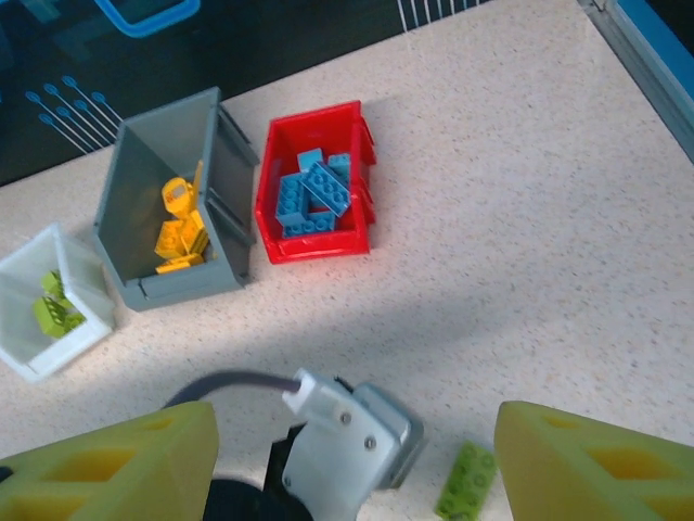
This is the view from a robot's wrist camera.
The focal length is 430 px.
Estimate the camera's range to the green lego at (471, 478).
Roughly 13.5 inches.
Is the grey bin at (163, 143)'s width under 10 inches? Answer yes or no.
Yes.
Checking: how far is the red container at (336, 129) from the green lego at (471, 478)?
About 15.9 inches.
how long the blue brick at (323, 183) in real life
Probably 2.5 inches.
